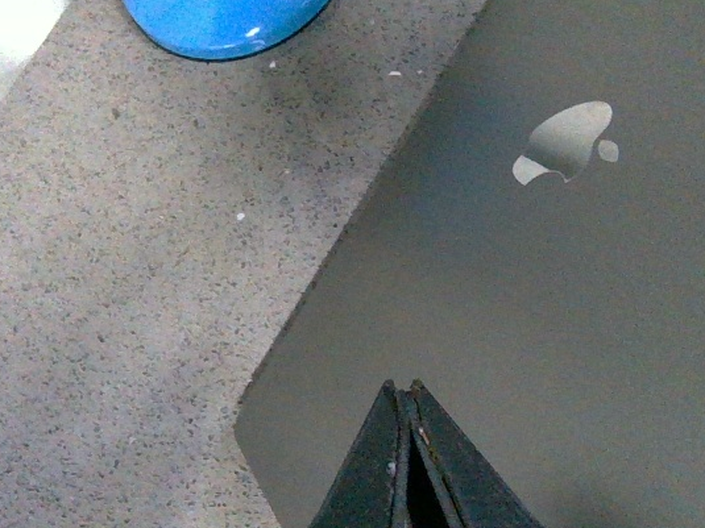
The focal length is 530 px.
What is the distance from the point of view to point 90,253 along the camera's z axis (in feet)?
0.92

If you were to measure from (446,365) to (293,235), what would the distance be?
0.321 ft

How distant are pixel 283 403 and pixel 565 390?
119mm

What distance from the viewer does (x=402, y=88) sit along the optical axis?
271mm

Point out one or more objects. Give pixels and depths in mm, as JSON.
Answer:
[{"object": "lid", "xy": [559, 295], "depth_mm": 217}]

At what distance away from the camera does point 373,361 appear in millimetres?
233

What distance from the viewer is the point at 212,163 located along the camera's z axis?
28.1 cm

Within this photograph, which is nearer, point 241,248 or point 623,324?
point 623,324

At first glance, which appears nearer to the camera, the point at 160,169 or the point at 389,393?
the point at 389,393

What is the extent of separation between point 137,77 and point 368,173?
0.15 meters

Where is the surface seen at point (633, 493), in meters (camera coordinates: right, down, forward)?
(0.103, 0.084, 0.188)

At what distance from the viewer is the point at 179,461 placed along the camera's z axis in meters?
0.24

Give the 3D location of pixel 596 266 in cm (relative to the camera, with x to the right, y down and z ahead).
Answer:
(10.0, 0.1, 21.6)

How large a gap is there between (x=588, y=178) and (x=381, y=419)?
0.19 metres

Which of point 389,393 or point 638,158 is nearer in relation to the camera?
point 389,393

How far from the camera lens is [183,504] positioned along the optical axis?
23.5cm

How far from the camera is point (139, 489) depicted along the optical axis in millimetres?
241

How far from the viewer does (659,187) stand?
22.0 cm
